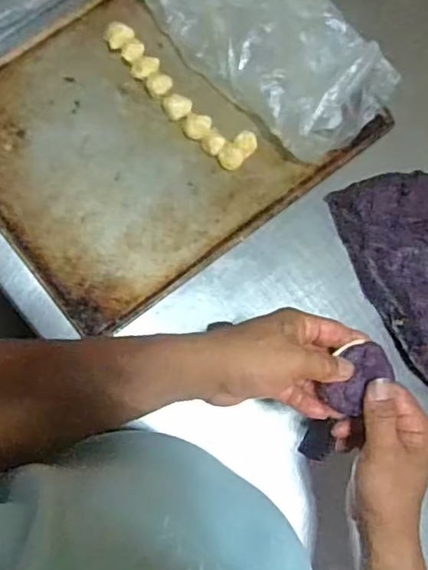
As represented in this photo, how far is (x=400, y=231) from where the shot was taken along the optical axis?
67.1 centimetres

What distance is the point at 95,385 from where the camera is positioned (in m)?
0.409

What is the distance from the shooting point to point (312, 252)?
0.721 meters

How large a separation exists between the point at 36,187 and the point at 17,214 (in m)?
0.040

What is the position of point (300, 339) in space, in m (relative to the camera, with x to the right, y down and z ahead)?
(0.066, 0.044, 0.464)

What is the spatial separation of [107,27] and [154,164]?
174 mm

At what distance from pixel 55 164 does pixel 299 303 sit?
323 mm

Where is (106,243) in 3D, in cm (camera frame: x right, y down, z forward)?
(-12.3, -4.4, 68.4)

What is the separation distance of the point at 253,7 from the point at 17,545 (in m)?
0.638

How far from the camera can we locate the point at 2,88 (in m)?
0.703

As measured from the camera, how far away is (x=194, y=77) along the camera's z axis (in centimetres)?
74.8

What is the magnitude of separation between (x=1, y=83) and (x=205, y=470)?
0.509 metres

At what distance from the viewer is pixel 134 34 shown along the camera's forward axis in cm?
72.2

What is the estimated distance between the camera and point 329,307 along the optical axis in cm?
70.6

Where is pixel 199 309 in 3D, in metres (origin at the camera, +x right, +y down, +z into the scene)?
(-0.017, 0.030, 0.674)

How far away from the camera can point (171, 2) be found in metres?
0.724

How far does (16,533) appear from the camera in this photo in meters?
0.223

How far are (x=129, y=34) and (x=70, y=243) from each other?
0.818 ft
